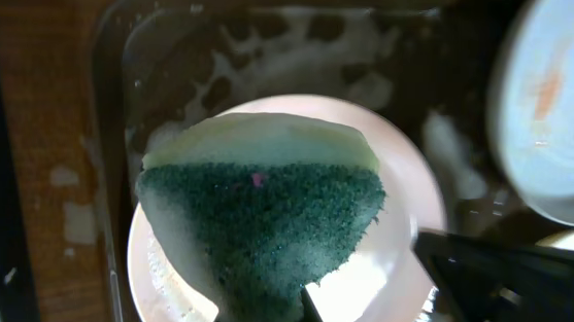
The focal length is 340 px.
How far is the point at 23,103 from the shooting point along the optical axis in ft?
0.57

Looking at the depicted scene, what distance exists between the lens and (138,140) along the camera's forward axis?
0.19 metres

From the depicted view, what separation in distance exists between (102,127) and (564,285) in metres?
0.23

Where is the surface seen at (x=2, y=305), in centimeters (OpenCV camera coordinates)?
(-14.3, 7.3, 15.8)

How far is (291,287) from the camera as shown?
6.9 centimetres

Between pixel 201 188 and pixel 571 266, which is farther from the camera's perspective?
pixel 571 266

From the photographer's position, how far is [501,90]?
0.20 m

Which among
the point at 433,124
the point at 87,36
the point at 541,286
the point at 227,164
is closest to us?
the point at 227,164

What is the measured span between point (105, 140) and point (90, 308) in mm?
108

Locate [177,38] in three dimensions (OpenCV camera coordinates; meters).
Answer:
(-0.060, -0.067, 0.182)

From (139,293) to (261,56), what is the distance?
0.15 metres

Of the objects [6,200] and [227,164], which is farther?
[6,200]

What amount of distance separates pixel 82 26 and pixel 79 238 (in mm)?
120

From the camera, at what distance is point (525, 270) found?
160 mm

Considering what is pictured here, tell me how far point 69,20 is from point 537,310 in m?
0.27

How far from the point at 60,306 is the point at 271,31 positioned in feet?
0.68

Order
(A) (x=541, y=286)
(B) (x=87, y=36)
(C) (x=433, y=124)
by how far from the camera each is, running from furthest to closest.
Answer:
1. (C) (x=433, y=124)
2. (B) (x=87, y=36)
3. (A) (x=541, y=286)

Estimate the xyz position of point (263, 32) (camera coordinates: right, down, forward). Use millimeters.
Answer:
(-14, -73, 190)

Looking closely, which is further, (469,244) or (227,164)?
(469,244)

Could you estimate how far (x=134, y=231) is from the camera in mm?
173

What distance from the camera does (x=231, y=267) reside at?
6.7cm

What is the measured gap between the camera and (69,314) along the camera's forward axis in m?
0.20

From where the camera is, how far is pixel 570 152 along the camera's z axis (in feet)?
0.78
